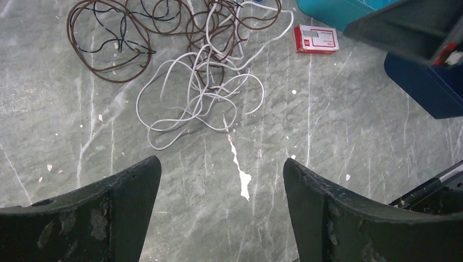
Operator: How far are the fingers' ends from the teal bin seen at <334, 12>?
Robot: 0.328 metres.
